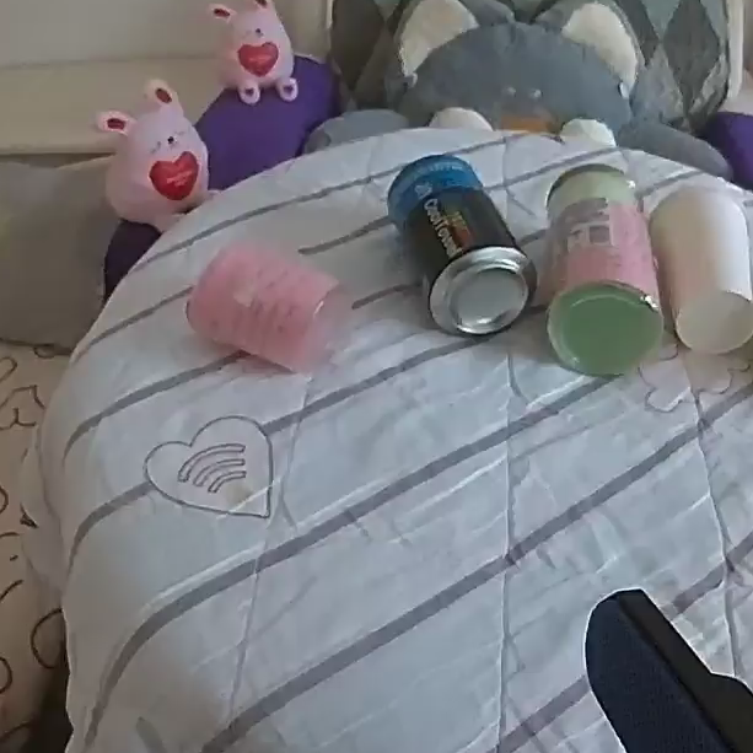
Query: In this wrist-camera shot, is the pink cup seen at 254,300 to the right or the left of the plain white cup seen at 698,227?
a. left
b. right
Result: a
Query: Do you think the pink cup seen at 254,300 is too wide for the gripper fingers if they open to 0.043 meters?
a. No
b. Yes
Result: b
